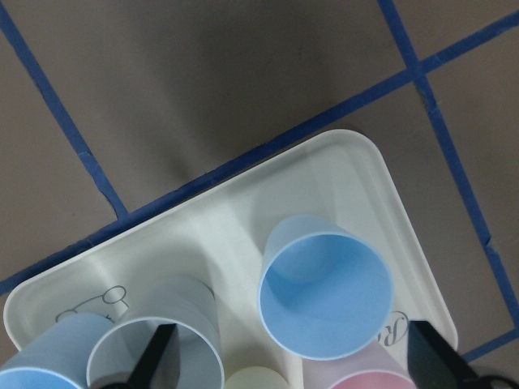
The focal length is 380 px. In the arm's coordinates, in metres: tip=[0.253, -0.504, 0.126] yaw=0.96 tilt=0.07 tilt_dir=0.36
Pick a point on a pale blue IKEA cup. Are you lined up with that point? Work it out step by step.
Pale blue IKEA cup: at (325, 295)
Going straight down, the gripper lands at: (268, 244)
Gap right in the picture ≈ 0.038 m
Gap up in the picture ≈ -0.030 m
Picture right, in the arm's axes = (cos(yaw), sin(yaw)) = (cos(0.96), sin(0.96)) = (0.574, 0.819)
Picture up, in the arm's axes = (-sin(yaw), cos(yaw)) = (-0.819, 0.574)
Move = gap right · picture right + gap up · picture up = 0.038 · (0.574, 0.819) + (-0.030) · (-0.819, 0.574) = (0.046, 0.014) m
Goal = tip + move = (0.253, -0.504) + (0.046, 0.014) = (0.299, -0.490) m
Distance to move = √(0.046² + 0.014²) = 0.048 m
Lined up (within 0.02 m)? 0.048 ≥ 0.02, so no
